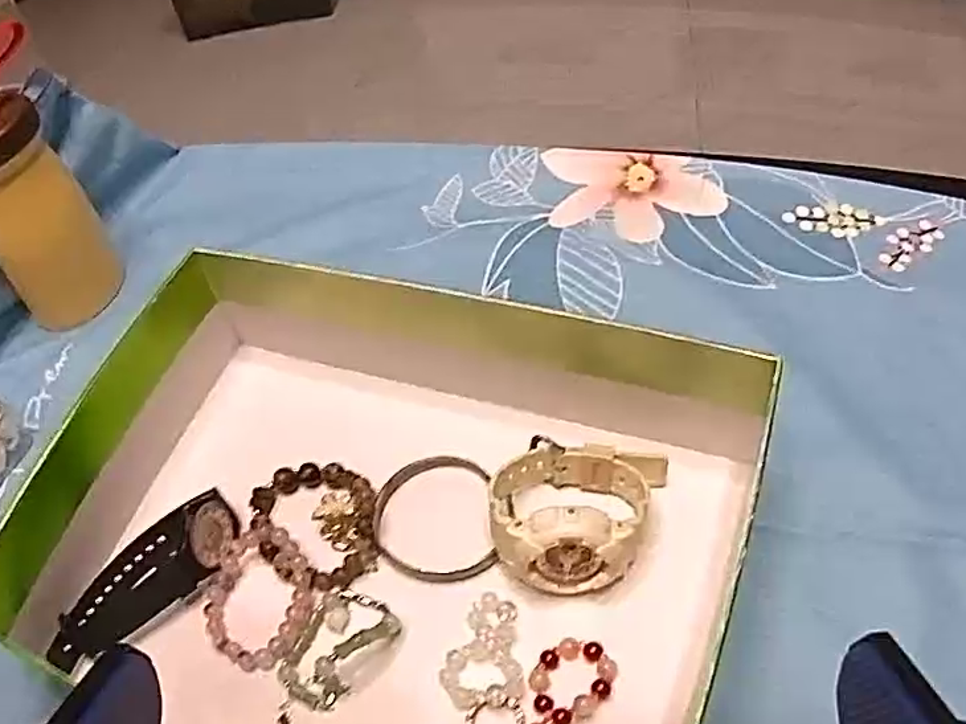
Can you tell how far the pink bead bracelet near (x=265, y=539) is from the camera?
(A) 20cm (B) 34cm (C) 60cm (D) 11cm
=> (B)
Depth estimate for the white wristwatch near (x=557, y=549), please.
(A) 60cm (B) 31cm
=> (B)
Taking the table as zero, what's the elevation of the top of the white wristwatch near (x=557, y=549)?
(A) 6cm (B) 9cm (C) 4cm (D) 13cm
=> (C)
